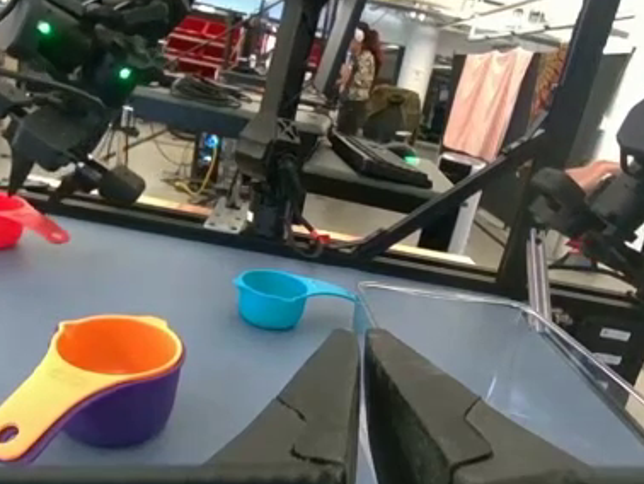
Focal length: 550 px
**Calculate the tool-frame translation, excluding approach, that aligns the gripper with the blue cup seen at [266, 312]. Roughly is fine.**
Move 5 centimetres to the left and 18 centimetres down.

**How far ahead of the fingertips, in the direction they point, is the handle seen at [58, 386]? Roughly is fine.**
Close to 16 centimetres.

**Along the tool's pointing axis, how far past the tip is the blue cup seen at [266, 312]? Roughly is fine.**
Around 38 centimetres to go.

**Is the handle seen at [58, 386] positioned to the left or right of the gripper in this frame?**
Going by the photo, left.

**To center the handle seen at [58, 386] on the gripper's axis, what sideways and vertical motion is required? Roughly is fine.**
To line the gripper up with the handle seen at [58, 386] in its own frame, it should move 15 centimetres to the left and 11 centimetres down.

